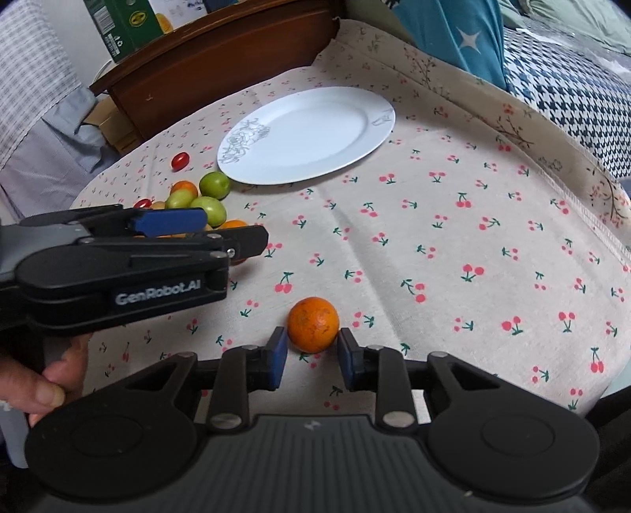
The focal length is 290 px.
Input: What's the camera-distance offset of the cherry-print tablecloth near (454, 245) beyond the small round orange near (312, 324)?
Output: ~4.4 cm
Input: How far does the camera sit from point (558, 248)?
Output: ~16.0 cm
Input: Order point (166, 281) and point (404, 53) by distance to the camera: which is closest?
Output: Point (166, 281)
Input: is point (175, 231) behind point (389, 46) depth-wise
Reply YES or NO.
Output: NO
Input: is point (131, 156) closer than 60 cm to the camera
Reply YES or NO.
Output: YES
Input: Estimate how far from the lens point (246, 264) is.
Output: ~23.0 cm
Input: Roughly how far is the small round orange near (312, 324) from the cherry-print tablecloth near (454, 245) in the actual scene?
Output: ~11.7 cm
